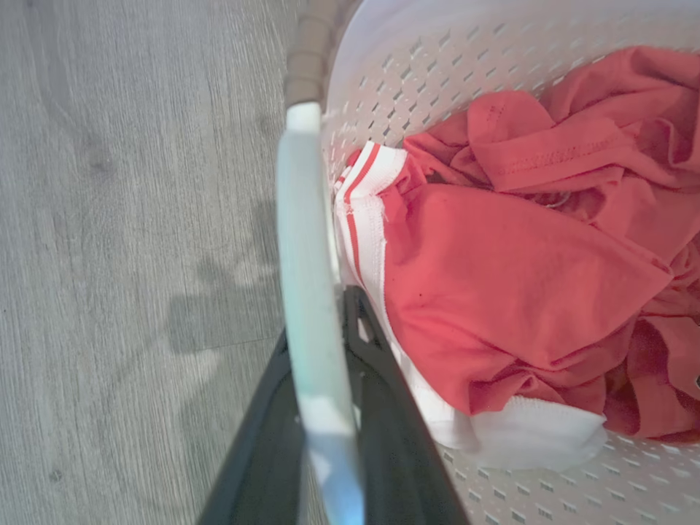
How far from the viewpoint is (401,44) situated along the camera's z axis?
129mm

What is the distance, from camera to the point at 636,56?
165mm

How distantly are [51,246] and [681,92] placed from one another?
42.2 centimetres

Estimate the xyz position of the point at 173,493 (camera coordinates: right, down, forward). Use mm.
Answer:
(-141, 185, 283)

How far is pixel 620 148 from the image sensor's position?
0.537 feet

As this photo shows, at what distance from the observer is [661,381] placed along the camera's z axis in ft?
0.60

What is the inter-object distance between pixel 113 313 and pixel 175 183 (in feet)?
0.38

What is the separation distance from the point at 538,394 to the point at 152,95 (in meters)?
0.35

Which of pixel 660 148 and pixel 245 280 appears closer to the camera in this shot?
pixel 660 148

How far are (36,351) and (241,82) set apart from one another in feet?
0.91

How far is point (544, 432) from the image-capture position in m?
0.18

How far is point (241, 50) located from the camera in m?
0.30

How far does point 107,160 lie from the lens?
28.4cm

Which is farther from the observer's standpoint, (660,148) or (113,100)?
(113,100)

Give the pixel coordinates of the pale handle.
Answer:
[308, 254]

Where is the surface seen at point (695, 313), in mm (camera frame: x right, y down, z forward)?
(205, 30, 207)

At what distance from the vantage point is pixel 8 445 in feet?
0.89

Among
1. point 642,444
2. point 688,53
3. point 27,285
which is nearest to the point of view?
point 688,53
